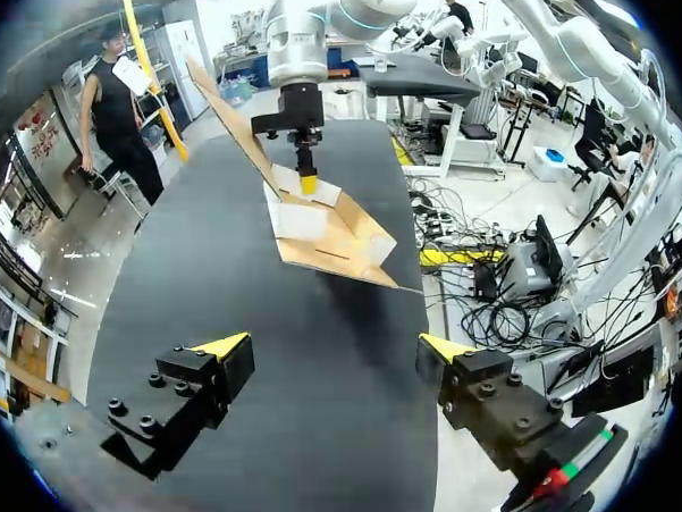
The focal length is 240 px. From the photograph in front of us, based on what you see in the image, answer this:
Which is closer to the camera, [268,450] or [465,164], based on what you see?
[268,450]

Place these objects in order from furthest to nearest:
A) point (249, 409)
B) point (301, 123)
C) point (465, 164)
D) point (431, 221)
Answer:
1. point (465, 164)
2. point (431, 221)
3. point (301, 123)
4. point (249, 409)

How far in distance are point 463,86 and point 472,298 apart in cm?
118.5

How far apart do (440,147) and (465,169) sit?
28.2cm

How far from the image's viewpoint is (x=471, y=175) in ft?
5.50

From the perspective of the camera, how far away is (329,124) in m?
0.68

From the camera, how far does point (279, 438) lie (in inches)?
9.46

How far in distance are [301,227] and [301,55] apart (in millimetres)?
265

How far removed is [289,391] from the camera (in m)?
0.28

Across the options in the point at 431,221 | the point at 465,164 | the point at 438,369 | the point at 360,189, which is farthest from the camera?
the point at 465,164

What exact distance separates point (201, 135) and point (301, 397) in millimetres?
3452

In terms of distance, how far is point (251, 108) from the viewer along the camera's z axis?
287.0 cm

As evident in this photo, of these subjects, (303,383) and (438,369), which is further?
(303,383)

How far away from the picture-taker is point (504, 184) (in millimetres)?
1625

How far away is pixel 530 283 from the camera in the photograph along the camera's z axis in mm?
800

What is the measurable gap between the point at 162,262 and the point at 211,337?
231mm

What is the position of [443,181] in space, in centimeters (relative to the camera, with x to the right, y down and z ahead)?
(77.4, -56.3, 163.6)

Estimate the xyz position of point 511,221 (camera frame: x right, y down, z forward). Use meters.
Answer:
(1.229, -0.239, 1.401)

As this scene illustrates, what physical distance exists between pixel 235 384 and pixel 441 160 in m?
1.83

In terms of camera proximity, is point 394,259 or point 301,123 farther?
point 394,259

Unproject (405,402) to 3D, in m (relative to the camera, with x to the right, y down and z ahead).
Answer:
(0.085, 0.191, 0.262)

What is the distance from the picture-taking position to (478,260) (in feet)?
3.68

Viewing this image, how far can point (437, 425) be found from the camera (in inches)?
9.41
